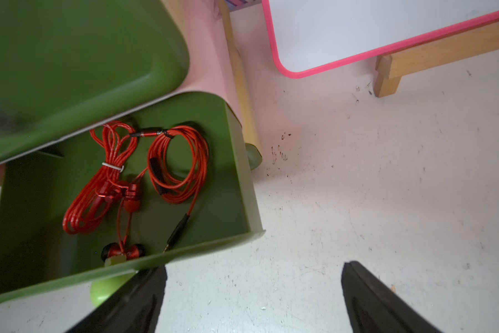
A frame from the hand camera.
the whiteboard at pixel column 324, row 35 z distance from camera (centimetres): 16.9
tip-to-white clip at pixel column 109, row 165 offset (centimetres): 13.4 left / 1.3 up / 8.7 forward
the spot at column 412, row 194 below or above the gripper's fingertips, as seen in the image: above
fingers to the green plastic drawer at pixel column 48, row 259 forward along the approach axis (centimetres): 4.6
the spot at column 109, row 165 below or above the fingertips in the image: above
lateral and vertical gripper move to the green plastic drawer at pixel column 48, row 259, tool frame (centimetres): 18.1 left / 5.2 down
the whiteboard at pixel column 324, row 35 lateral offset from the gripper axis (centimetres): 6.0 right
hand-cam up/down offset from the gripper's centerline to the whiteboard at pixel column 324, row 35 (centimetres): 11.1 up
